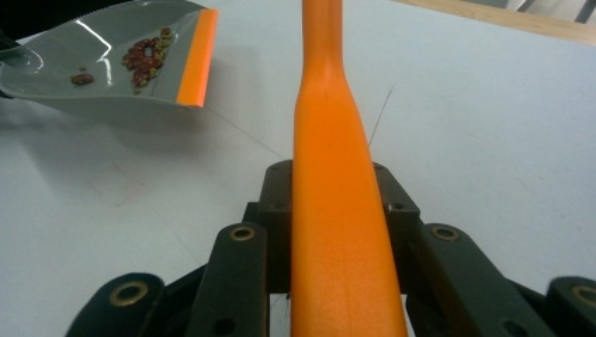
what is distance between the dustpan located at (106, 63) and the orange brush handle located at (340, 211)
I need it in inches. Answer in a sentence. Answer: The distance from the dustpan located at (106, 63) to the orange brush handle located at (340, 211) is 12.2 in.
Using depth, how far is pixel (512, 229) from pixel (149, 250), in inches? Answer in a sentence. Answer: The vector from pixel (512, 229) to pixel (149, 250) has a length of 8.6 in.
Find the distance between the dustpan located at (106, 63) and the camera. I need it in inches. Answer in a sentence. Answer: The dustpan located at (106, 63) is at a depth of 11.4 in.
Tell me the distance between the camera and pixel (512, 229). I need it in inches. Tell me briefly. Answer: The range from the camera to pixel (512, 229) is 7.0 in.
How much distance separates the camera from the orange brush handle located at (340, 211), in inches? Answer in a sentence. Answer: The depth of the orange brush handle located at (340, 211) is 3.0 in.
What is the distance between the camera and pixel (492, 232), in inches? Answer in a sentence. Answer: The estimated depth of pixel (492, 232) from the camera is 7.0 in.
